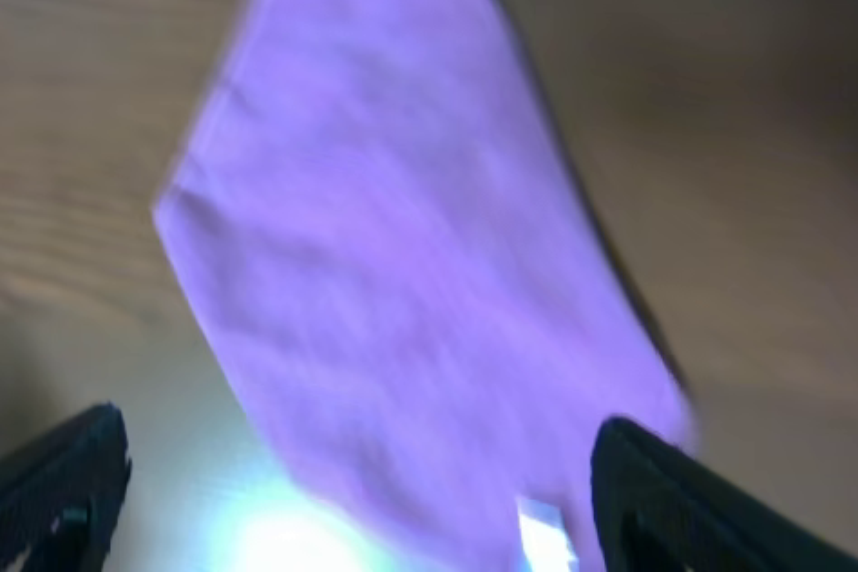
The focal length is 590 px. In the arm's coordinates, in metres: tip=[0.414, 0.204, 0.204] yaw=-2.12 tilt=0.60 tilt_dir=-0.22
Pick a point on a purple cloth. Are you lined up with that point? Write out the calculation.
Purple cloth: at (428, 337)
Going straight down, the gripper lands at: (447, 366)
Offset right in the image ≈ -0.009 m
Offset up in the image ≈ 0.014 m
Image right, in the arm's axes = (cos(yaw), sin(yaw)) = (cos(-2.12), sin(-2.12)) = (-0.522, -0.853)
Image up, in the arm's axes = (-sin(yaw), cos(yaw)) = (0.853, -0.522)
Move = offset right · image right + offset up · image up = -0.009 · (-0.522, -0.853) + 0.014 · (0.853, -0.522) = (0.017, 0.000) m
Goal = tip + move = (0.414, 0.204) + (0.017, 0.000) = (0.431, 0.204) m
Distance to move = √(0.017² + 0.000²) = 0.017 m
Lined up (within 0.02 m)? 0.017 < 0.02, so yes
